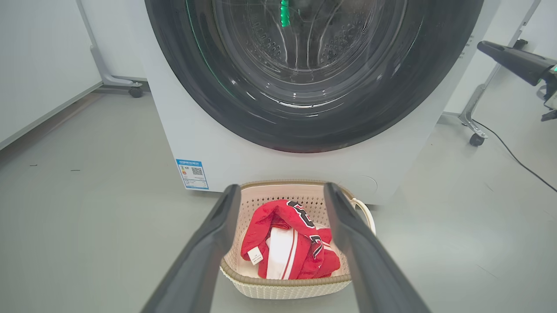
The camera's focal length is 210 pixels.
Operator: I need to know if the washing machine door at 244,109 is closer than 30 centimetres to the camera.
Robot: nope
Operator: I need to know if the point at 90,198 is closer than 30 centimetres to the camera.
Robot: nope
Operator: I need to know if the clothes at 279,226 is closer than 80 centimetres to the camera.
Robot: yep
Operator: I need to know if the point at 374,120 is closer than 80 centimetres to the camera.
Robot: yep
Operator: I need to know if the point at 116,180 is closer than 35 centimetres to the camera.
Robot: nope
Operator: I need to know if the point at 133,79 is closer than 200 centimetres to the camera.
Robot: yep
